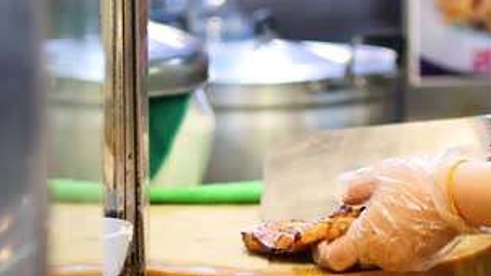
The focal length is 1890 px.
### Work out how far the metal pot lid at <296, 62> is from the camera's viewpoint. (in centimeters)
approx. 257.9cm

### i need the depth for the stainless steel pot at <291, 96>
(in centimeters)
approx. 251.4cm

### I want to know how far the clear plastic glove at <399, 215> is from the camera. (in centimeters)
approx. 174.9cm

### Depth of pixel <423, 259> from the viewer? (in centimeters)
approx. 177.9cm

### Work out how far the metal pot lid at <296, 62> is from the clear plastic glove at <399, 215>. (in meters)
approx. 0.862m

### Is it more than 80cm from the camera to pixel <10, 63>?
yes

